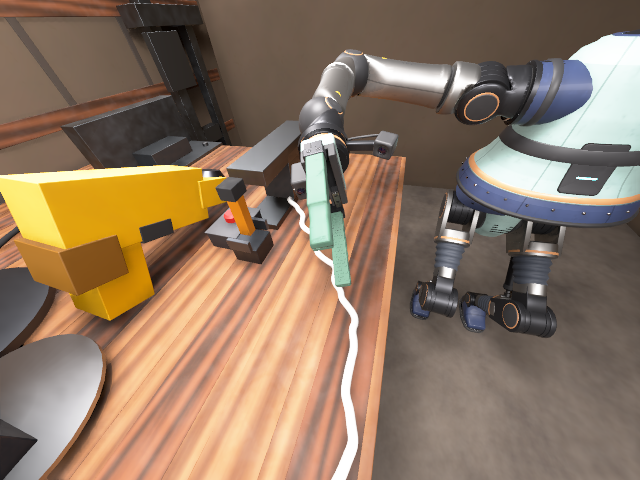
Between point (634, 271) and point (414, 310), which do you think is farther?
point (634, 271)

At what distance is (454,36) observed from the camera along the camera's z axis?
1.409 metres

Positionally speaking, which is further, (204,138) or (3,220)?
(204,138)

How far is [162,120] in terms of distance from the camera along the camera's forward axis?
1023 mm

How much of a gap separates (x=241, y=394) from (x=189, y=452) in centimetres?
8.7

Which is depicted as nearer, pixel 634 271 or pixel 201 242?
pixel 201 242

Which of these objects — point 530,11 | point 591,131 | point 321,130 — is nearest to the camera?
point 321,130

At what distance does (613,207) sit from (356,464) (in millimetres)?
720

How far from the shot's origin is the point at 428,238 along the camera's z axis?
5.341 feet

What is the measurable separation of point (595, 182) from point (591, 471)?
103.1 centimetres

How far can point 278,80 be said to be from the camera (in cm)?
188.6

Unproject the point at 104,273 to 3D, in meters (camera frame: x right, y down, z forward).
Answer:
(-0.380, 0.059, 0.396)

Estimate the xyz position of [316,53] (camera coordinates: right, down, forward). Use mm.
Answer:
(-26, -1399, 1682)

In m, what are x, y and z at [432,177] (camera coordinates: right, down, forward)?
(1.023, -0.569, 2.040)

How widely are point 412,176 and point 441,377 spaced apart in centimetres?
165.5

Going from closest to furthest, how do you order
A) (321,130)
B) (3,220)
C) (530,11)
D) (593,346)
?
(321,130), (3,220), (593,346), (530,11)

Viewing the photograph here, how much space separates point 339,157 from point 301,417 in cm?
36.9

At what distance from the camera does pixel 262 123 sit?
218.7cm

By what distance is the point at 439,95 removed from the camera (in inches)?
19.24

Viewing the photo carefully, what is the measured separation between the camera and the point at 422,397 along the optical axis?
954 millimetres

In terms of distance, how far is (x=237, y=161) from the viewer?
0.557 metres

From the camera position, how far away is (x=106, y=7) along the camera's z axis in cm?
105.0

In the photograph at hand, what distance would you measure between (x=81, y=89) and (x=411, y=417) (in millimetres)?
2026
